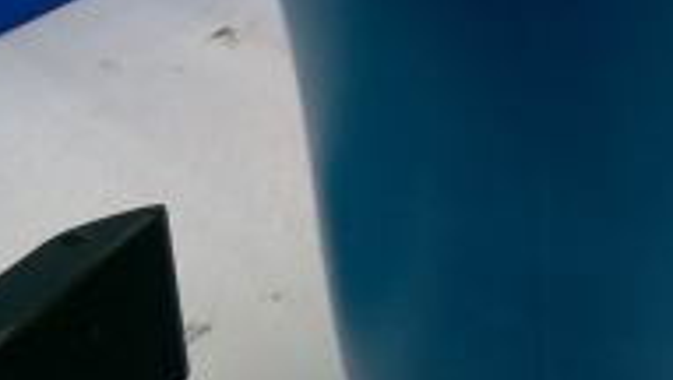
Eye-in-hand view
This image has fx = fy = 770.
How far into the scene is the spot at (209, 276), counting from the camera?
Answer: 199 mm
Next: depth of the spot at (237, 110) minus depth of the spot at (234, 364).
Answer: 80 mm
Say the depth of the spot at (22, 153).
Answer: 262 mm
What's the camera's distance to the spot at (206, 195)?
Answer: 224 mm
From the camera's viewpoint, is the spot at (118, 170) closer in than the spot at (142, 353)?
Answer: no
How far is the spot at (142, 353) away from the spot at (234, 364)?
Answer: 87 mm
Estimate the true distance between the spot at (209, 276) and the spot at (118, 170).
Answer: 61 mm
